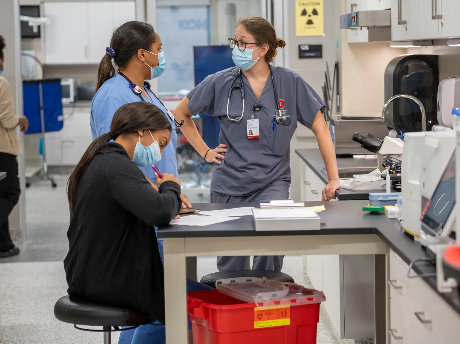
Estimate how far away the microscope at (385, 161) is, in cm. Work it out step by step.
Edges: (355, 132), (400, 191)
Real size ~ 32.8 cm
Size in pixels = sqrt((400 - 355)**2 + (191 - 132)**2) = 74 px
Focal length ~ 1120 px
Depth = focal length * real size / size in pixels = 1120 * 32.8 / 74 = 496.4 cm
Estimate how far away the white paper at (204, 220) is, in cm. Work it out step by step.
Edges: (169, 223), (238, 218)
Real size ~ 22.4 cm
Size in pixels = sqrt((238 - 169)**2 + (223 - 218)**2) = 69 px
Depth = focal length * real size / size in pixels = 1120 * 22.4 / 69 = 363.6 cm
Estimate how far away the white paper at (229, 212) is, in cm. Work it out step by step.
Edges: (199, 213), (253, 207)
Real size ~ 18.8 cm
Size in pixels = sqrt((253 - 199)**2 + (213 - 207)**2) = 54 px
Depth = focal length * real size / size in pixels = 1120 * 18.8 / 54 = 389.9 cm
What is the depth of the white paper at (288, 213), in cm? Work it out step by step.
Edges: (252, 213), (315, 212)
Real size ~ 19.3 cm
Size in pixels = sqrt((315 - 252)**2 + (213 - 212)**2) = 63 px
Depth = focal length * real size / size in pixels = 1120 * 19.3 / 63 = 343.1 cm
